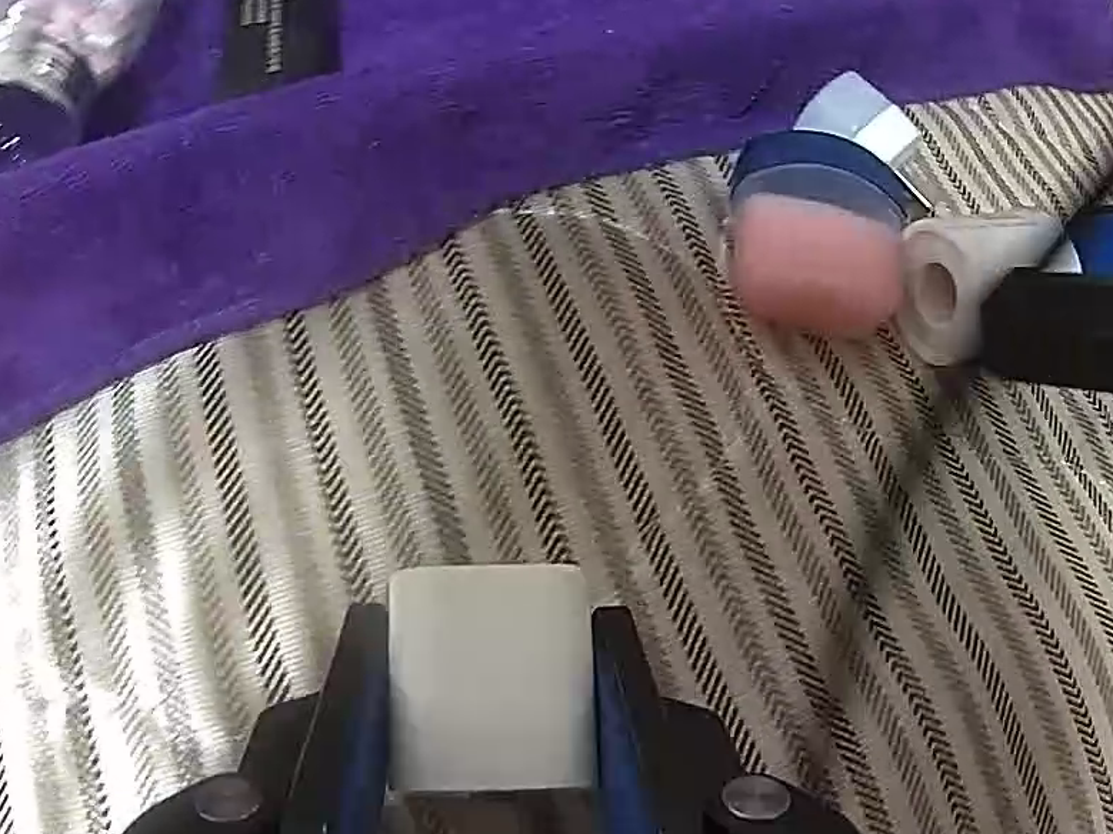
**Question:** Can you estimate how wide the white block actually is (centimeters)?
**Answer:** about 2.5 centimetres

